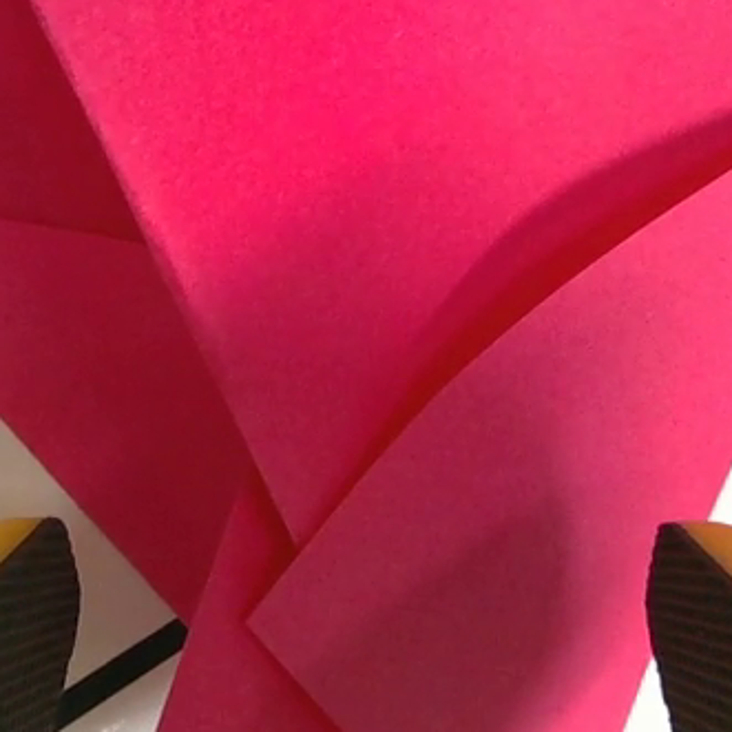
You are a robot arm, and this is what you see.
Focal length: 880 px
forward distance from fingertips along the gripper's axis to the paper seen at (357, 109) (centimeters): 0.8
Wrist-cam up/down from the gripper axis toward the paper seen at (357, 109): up
